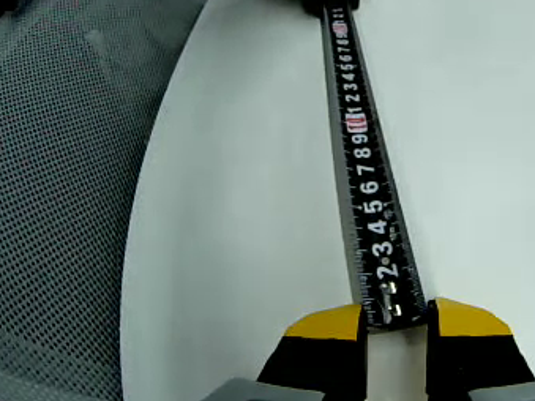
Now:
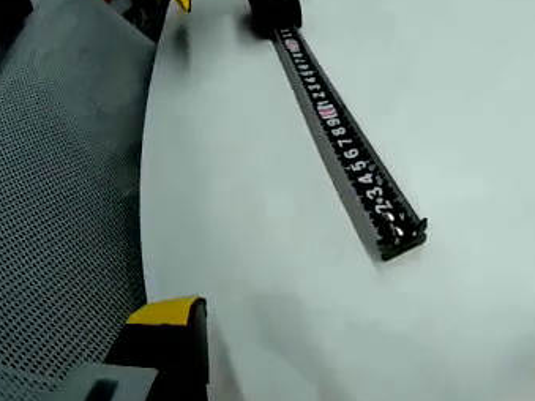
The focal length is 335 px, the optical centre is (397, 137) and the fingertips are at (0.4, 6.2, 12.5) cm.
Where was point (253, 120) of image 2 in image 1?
[275, 110]
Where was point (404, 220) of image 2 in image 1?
[407, 298]
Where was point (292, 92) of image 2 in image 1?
[325, 87]
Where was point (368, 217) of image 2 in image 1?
[365, 278]
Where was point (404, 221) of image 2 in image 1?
[407, 300]
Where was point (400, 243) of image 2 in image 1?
[392, 323]
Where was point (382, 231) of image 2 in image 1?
[376, 302]
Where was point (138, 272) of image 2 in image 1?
[120, 248]
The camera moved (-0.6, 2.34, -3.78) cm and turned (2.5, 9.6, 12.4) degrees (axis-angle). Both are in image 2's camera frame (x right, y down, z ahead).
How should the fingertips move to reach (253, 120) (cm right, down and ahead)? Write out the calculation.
Match in image 1: (275, 110)
Lens distortion: too large to triangulate
Depth by eye ≈ 21.7 cm
Right of the camera ≈ -10.0 cm
Down from the camera ≈ -1.2 cm
From the fingertips = (right, down, depth) - fingertips = (-10.0, -1.2, 21.7) - (0.4, 6.2, 12.5) = (-10.4, -7.4, 9.2) cm
Would closing now pinch that exact spot? no
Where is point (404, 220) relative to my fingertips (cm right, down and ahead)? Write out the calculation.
Match in image 1: (407, 298)
Lens distortion: too large to triangulate
Depth by eye ≈ 15.8 cm
Right of the camera = (x - centre x) * depth / focal length = (404 - 397) * 15.8 / 335 = 0.3 cm
Down from the camera = (y - centre y) * depth / focal length = (220 - 137) * 15.8 / 335 = 3.9 cm
From the fingertips = (right, down, depth) - fingertips = (0.3, 3.9, 15.8) - (0.4, 6.2, 12.5) = (-0.1, -2.3, 3.3) cm
Would closing now pinch that exact spot? no
